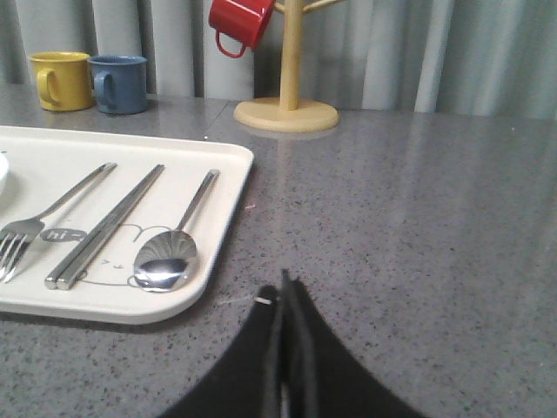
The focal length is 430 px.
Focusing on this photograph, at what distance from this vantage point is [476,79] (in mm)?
666

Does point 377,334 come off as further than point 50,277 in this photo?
No

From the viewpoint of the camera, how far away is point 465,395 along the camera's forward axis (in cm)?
19.6

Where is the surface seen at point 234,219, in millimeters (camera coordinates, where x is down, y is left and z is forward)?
(16, 32, 335)

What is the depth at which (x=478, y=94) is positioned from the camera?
0.672 metres

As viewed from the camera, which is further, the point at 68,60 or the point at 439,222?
the point at 68,60

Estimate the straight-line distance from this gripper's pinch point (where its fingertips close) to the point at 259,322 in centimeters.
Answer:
2.7

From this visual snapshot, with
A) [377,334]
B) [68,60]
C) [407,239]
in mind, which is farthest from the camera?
[68,60]

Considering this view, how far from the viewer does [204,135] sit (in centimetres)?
52.4

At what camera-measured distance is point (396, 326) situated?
0.770ft

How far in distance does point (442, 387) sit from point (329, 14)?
0.569 meters

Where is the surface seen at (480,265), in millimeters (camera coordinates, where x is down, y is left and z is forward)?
(45, -139, 293)

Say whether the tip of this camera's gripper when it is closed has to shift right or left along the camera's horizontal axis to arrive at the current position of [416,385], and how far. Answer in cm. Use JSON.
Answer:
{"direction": "right", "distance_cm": 6.2}

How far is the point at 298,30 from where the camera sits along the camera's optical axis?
556mm

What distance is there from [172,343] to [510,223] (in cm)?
28.3

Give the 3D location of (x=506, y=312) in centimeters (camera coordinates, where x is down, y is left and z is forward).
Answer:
(6.5, -13.3, 25.0)

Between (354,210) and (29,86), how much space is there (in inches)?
24.08

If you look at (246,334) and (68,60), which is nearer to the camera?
(246,334)

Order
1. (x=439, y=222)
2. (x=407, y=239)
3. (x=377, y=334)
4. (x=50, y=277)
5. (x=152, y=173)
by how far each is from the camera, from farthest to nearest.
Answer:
1. (x=152, y=173)
2. (x=439, y=222)
3. (x=407, y=239)
4. (x=50, y=277)
5. (x=377, y=334)

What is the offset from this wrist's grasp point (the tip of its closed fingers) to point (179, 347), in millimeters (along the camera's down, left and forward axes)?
(42, 51, 98)

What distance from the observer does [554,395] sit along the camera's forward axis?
7.78 inches

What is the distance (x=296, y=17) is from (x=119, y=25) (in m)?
0.305

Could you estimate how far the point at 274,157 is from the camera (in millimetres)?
469

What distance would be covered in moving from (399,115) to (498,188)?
27.4cm

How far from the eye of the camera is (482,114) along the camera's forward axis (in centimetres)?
67.7

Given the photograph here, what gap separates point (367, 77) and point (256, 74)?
0.174m

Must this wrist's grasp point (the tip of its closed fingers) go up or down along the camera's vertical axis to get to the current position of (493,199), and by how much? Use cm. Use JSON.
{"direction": "up", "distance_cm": 3.1}
